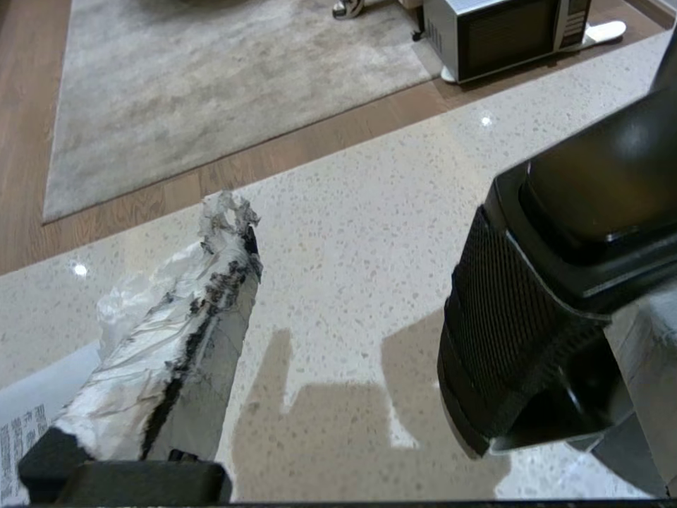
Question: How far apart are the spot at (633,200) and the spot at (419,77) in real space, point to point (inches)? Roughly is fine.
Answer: 75 inches.

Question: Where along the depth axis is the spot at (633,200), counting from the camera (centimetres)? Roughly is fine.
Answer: 7 centimetres.

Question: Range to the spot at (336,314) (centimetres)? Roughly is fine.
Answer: 32 centimetres.

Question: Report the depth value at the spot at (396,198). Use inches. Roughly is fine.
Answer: 14 inches.

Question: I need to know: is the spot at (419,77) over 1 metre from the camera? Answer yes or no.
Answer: Yes.

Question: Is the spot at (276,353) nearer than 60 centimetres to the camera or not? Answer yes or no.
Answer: Yes.

